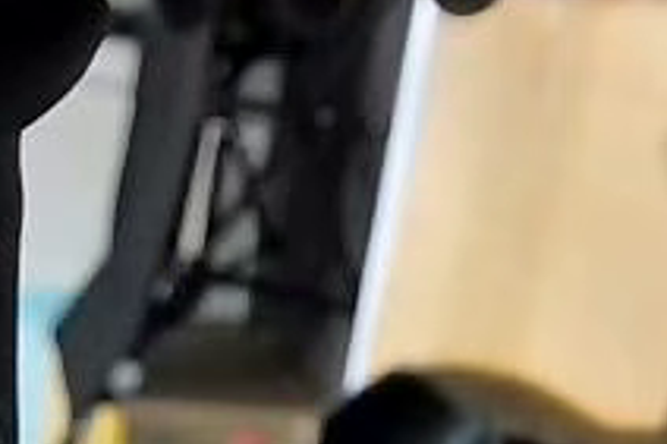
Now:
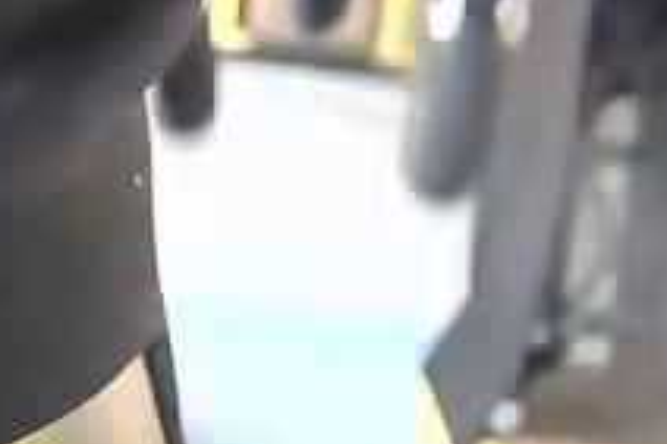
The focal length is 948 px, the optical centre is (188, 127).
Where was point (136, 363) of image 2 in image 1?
on the gripper
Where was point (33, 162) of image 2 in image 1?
on the gripper
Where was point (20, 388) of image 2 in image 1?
on the gripper
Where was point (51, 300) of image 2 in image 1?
on the gripper
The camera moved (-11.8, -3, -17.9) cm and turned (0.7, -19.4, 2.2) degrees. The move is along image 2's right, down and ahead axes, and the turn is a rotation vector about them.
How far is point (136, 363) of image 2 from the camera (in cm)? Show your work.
Match in image 1: it moves with the camera, so can't triangulate
Depth ~ 9.5 cm
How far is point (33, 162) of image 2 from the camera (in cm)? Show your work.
Match in image 1: it moves with the camera, so can't triangulate
Depth ~ 7.1 cm
